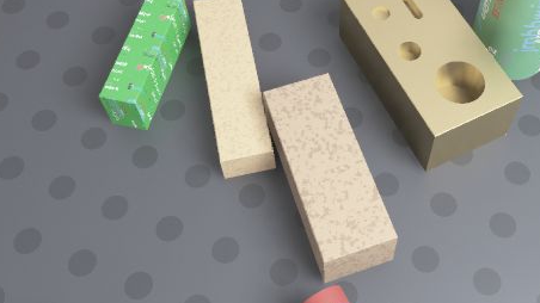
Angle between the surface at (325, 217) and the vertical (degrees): 90 deg
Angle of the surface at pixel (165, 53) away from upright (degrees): 1 deg
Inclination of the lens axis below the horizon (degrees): 62 deg
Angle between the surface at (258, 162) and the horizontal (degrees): 90 deg
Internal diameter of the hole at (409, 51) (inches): 0.7 inches
